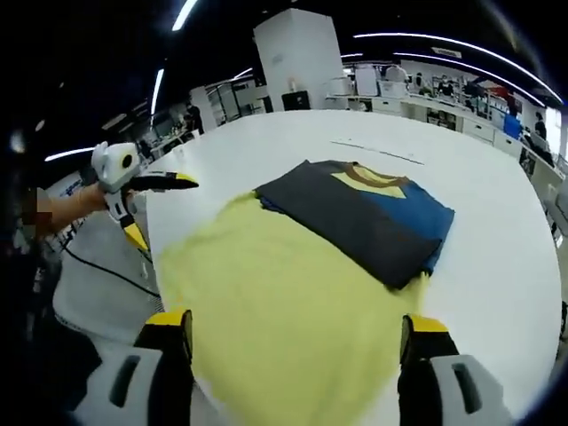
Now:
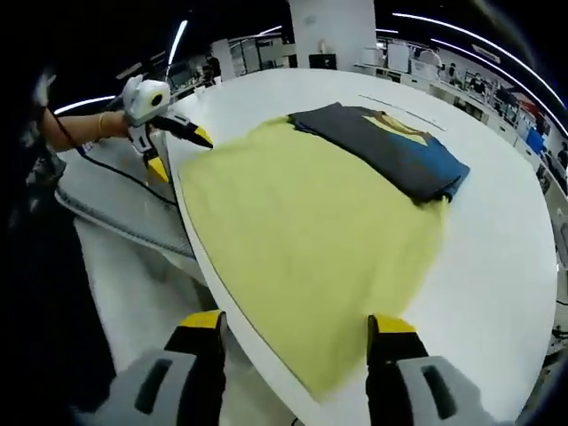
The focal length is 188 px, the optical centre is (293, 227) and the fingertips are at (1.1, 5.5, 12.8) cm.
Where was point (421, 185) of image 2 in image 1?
[395, 265]
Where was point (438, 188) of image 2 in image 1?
[416, 266]
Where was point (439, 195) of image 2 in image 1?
[418, 272]
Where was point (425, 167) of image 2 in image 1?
[401, 232]
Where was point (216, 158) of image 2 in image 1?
[191, 247]
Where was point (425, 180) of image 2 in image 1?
[400, 256]
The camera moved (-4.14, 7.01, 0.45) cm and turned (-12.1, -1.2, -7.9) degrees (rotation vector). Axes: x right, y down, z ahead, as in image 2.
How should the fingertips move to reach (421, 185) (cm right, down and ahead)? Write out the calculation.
Same point in image 1: (395, 265)
Lens distortion: too large to triangulate
Depth ~ 19.1 cm
Right of the camera ~ 15.9 cm
Down from the camera ~ -5.3 cm
From the fingertips = (right, down, depth) - fingertips = (15.9, -5.3, 19.1) - (1.1, 5.5, 12.8) = (14.8, -10.8, 6.3) cm
Between the fingers? no
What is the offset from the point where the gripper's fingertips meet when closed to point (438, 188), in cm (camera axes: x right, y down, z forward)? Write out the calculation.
Same point in image 1: (416, 266)
Lens distortion: too large to triangulate
Depth ~ 18.0 cm
Right of the camera ~ 18.2 cm
Down from the camera ~ -4.9 cm
From the fingertips = (right, down, depth) - fingertips = (18.2, -4.9, 18.0) - (1.1, 5.5, 12.8) = (17.1, -10.4, 5.2) cm
Between the fingers? no
